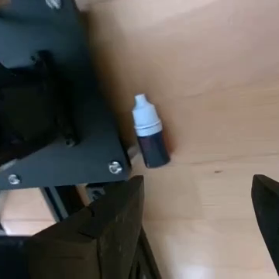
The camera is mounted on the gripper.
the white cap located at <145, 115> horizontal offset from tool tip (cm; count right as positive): -2.4
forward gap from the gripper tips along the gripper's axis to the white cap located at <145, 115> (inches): 2.4
